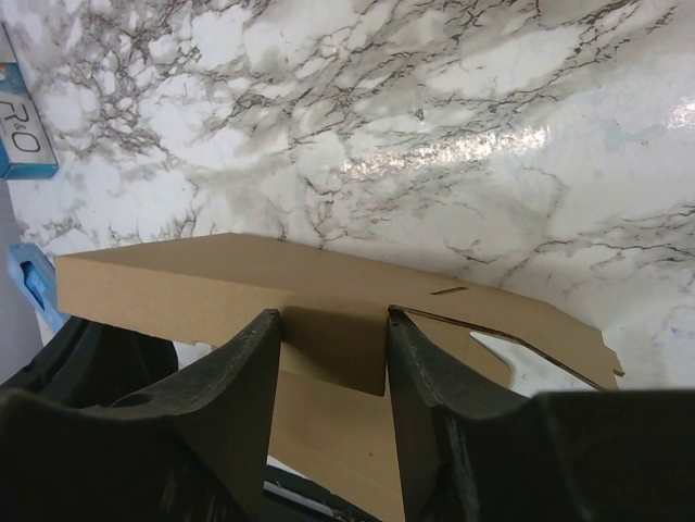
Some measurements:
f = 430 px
> Tell which is farther away: the point at [395, 179] or the point at [560, 185].
The point at [395, 179]
> If I drew a straight line from the point at [439, 358] to the point at [188, 183], how long would it be?
About 329 millimetres
> Estimate depth: the point at [17, 344].
About 610 millimetres
> How far away does the point at [427, 156] sit from the point where this was shot?
About 248 millimetres
> Find the distance between the point at [439, 358] and the camera.
About 98 millimetres
> Of the point at [188, 183] and the point at [526, 365], which one is farther from the camera?
The point at [188, 183]
